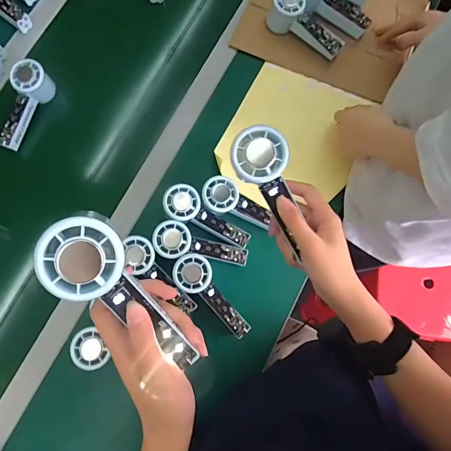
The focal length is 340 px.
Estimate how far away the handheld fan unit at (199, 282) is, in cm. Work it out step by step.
Opposite edges: (184, 254), (239, 339)
Actual span ≈ 15.6 cm
Span in the image = √((239 - 184)² + (339 - 254)²) = 101 px
Depth = focal length · actual span / span in the image = 340 · 15.6 / 101 = 52.5 cm
